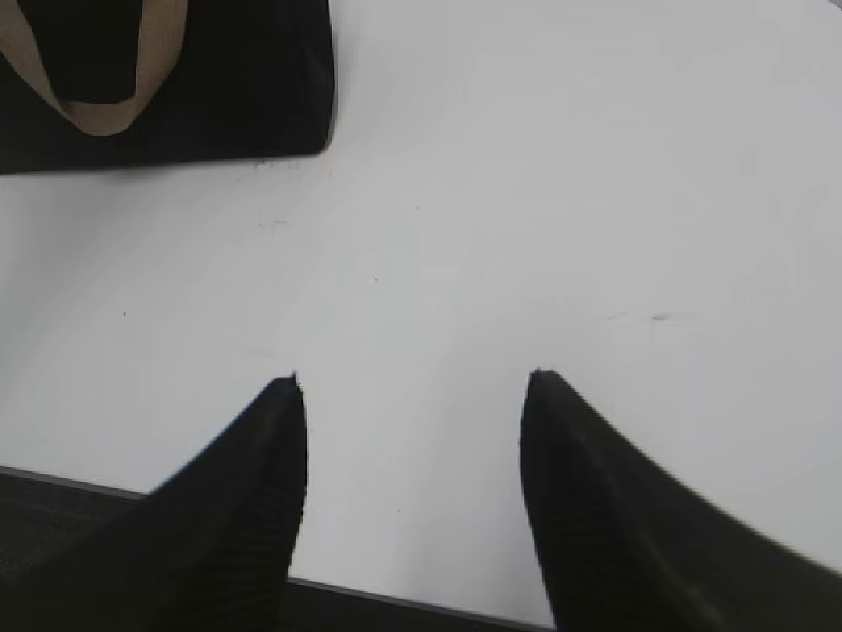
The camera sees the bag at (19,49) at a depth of 38.6cm.
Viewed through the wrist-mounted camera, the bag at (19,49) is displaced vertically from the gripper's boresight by 4.5cm up.
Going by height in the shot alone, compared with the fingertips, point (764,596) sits lower.
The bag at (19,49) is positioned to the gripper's left.
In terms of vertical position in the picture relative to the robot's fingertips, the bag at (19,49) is further up.
